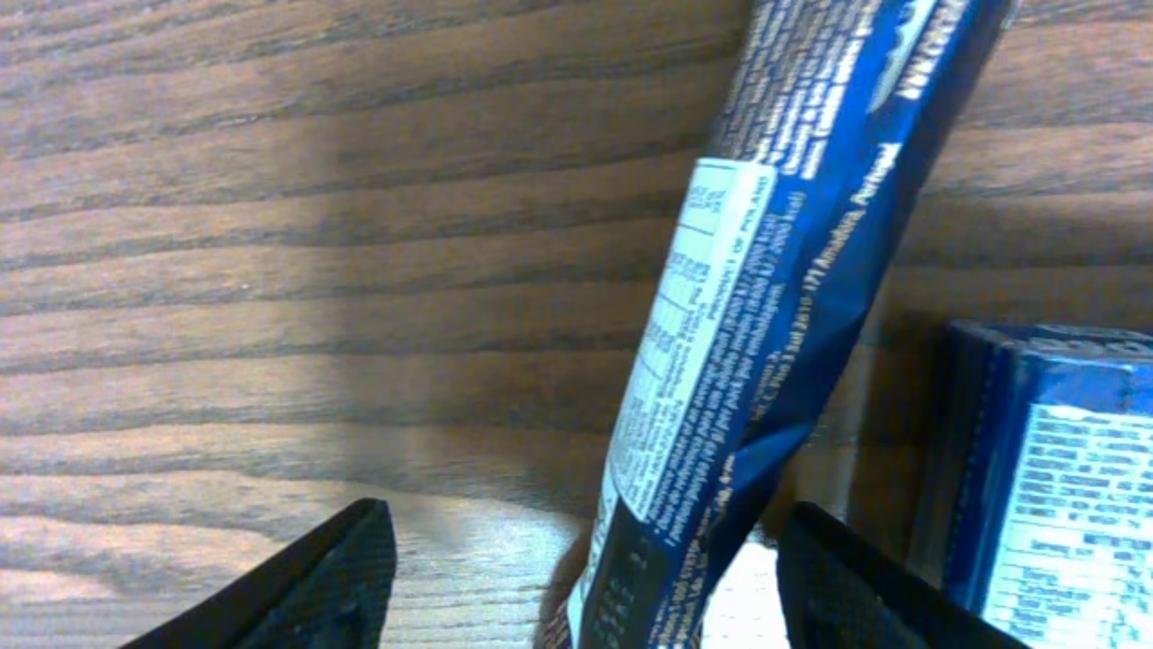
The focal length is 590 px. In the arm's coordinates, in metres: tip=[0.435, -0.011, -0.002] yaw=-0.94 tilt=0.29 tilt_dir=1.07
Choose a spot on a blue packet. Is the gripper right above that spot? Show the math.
Blue packet: pixel (1034, 520)
Going straight down, the gripper lands at: (574, 532)
Gap right in the picture ~ 0.058 m
Gap up in the picture ~ 0.015 m
Picture right, in the arm's axes = (cos(yaw), sin(yaw)) = (cos(-0.94), sin(-0.94)) = (0.590, -0.808)
Picture up, in the arm's axes = (-sin(yaw), cos(yaw)) = (0.808, 0.590)
Move = gap right * picture right + gap up * picture up = 0.058 * (0.590, -0.808) + 0.015 * (0.808, 0.590) = (0.046, -0.038) m
Target = tip + move = (0.435, -0.011) + (0.046, -0.038) = (0.481, -0.049) m
Distance to move = sqrt(0.046**2 + (-0.038)**2) = 0.060 m
Lined up (within 0.02 m)? 0.060 >= 0.02, so no
